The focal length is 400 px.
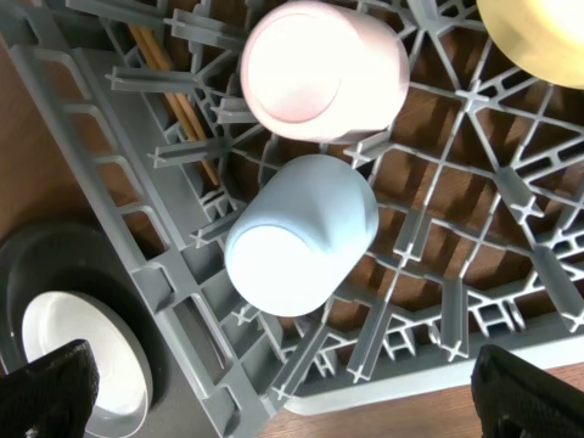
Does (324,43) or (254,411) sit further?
(254,411)

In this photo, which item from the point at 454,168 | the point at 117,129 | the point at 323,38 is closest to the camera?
the point at 323,38

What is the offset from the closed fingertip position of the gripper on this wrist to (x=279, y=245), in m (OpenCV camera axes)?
(-0.003, -0.023, 0.087)

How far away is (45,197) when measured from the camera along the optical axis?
416mm

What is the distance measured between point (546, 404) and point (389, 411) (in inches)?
11.49

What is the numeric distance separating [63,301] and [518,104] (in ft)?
1.545

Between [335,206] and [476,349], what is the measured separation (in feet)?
0.496

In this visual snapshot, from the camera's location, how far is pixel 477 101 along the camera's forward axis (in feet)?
0.754

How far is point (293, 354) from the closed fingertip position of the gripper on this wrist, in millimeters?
187

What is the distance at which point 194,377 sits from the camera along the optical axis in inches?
10.14

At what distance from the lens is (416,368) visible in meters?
0.281

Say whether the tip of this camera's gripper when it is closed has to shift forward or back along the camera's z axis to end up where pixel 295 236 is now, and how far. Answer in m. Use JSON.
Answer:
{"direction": "forward", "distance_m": 0.083}

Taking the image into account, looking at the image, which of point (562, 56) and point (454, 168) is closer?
point (562, 56)

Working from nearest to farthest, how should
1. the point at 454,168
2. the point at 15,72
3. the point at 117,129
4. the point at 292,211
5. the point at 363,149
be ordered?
the point at 292,211 < the point at 363,149 < the point at 454,168 < the point at 117,129 < the point at 15,72

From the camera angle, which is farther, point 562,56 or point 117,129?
point 117,129

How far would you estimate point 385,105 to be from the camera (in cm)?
19.6

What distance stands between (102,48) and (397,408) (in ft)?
1.235

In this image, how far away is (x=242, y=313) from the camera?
313 mm

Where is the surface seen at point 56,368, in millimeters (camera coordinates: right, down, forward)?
(-47, 30, 78)

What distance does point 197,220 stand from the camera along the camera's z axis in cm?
31.0

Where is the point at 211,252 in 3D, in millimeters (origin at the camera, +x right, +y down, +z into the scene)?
(-65, 27, 318)

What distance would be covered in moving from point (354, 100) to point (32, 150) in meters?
0.383

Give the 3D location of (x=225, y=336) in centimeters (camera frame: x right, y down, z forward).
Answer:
(-4.9, 8.7, 29.3)

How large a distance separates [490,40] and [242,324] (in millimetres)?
255

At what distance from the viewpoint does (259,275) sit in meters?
0.191

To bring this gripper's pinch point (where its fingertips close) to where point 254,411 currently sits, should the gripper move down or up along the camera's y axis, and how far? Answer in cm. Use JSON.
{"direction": "down", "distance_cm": 10.6}

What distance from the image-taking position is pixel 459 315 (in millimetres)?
222
